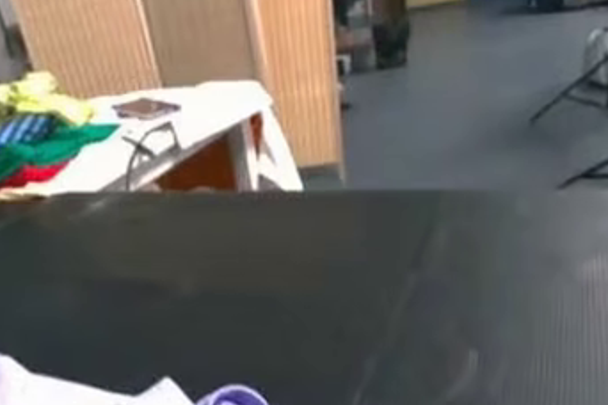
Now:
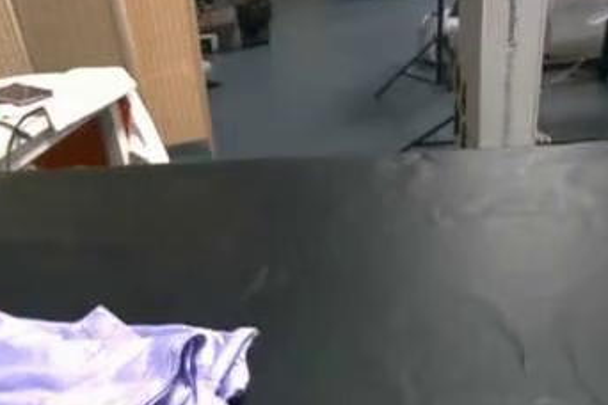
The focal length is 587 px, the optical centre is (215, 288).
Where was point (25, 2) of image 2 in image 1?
[161, 20]
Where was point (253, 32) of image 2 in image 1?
[389, 54]
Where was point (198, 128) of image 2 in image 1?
[329, 153]
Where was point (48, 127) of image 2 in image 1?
[174, 144]
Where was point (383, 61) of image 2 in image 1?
[538, 83]
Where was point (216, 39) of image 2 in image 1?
[348, 61]
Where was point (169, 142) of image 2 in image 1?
[300, 167]
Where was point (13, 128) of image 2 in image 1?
[136, 144]
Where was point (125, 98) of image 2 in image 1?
[258, 115]
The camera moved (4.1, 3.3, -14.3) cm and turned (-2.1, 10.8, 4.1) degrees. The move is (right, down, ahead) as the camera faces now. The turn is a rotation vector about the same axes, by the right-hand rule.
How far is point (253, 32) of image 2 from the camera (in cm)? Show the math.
Match in image 1: (389, 54)
Lens distortion: small
Corrected for the turn = (389, 54) rotated by (2.1, -10.8, -4.1) degrees = (258, 29)
Shift in x = 258 - 253 = 5 px, too small to triangulate
Depth by eye ~ 487.4 cm
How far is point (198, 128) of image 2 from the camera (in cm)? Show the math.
Match in image 1: (329, 153)
Lens distortion: small
Corrected for the turn = (329, 153) rotated by (2.1, -10.8, -4.1) degrees = (207, 129)
Shift in x = 207 - 198 = 9 px, too small to triangulate
Depth by eye ~ 286.9 cm
